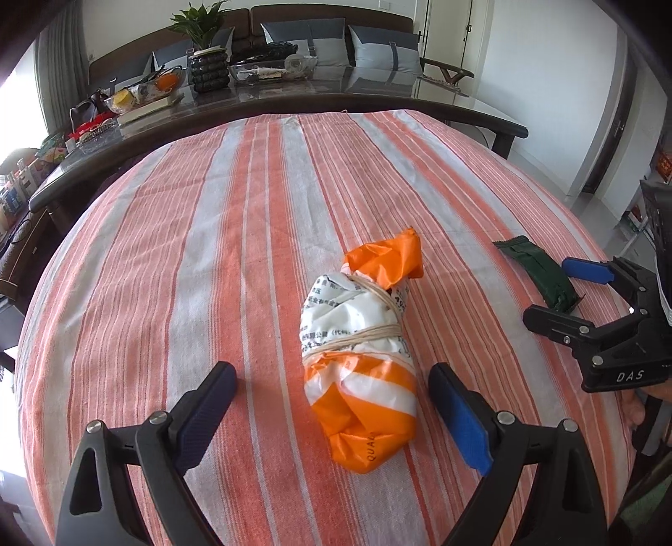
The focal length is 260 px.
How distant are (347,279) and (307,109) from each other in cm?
40.1

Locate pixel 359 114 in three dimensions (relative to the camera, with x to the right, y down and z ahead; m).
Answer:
(0.046, -0.291, 0.354)

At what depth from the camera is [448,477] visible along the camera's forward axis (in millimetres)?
86

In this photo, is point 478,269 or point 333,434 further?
point 478,269

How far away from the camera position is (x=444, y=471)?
3.49 inches

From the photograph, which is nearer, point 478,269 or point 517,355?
point 517,355

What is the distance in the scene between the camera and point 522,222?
20.7cm

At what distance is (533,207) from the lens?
0.221 metres

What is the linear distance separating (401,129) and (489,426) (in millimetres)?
385

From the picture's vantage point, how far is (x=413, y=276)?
11.5 centimetres

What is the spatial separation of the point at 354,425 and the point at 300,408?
0.033 meters

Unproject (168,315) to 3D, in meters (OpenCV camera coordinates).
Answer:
(-0.097, 0.015, 0.130)

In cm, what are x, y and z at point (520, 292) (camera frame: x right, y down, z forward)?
(13.8, 0.2, 15.2)

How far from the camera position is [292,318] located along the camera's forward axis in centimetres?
13.4

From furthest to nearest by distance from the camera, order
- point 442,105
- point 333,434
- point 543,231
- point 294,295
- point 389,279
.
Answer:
1. point 442,105
2. point 543,231
3. point 294,295
4. point 389,279
5. point 333,434

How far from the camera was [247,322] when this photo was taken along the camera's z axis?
0.131m

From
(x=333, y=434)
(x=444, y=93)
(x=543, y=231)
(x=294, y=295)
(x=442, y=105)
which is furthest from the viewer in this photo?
(x=444, y=93)

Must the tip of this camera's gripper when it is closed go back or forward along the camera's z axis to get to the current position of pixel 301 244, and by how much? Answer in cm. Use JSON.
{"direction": "forward", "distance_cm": 3.6}

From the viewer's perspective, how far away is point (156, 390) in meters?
0.104

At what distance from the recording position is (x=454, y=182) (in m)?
0.238

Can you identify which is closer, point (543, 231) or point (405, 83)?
point (543, 231)

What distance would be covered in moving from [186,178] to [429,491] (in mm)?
314

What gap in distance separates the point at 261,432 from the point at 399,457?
0.205ft

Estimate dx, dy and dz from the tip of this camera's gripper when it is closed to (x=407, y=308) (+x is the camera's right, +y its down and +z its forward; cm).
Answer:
(4.3, -2.4, 1.0)

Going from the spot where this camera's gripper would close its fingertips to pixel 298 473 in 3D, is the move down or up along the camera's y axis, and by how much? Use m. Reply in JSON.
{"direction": "down", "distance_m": 0.044}

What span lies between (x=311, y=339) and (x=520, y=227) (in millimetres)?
237

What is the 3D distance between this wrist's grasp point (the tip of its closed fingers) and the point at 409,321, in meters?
0.046
